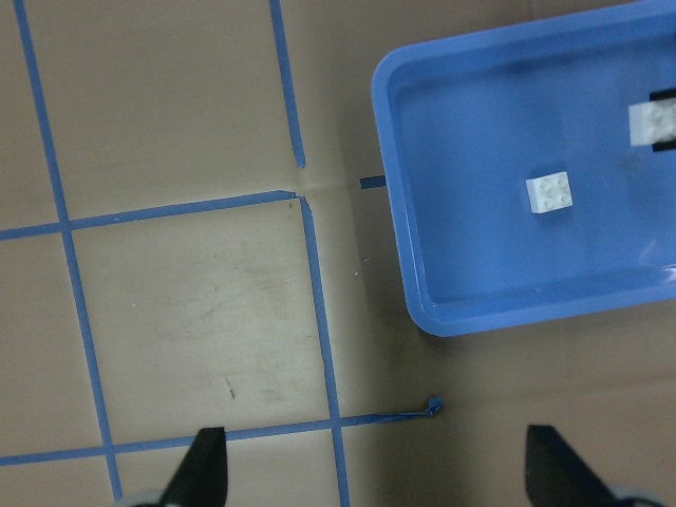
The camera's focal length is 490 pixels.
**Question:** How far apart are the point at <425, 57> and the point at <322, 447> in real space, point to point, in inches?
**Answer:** 15.6 inches

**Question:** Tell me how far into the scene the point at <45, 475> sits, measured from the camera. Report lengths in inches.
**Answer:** 20.6 inches

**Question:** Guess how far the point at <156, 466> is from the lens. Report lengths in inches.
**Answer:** 20.5 inches

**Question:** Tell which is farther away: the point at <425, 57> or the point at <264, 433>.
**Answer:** the point at <264, 433>

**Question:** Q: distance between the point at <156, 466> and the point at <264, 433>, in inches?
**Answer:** 4.8 inches

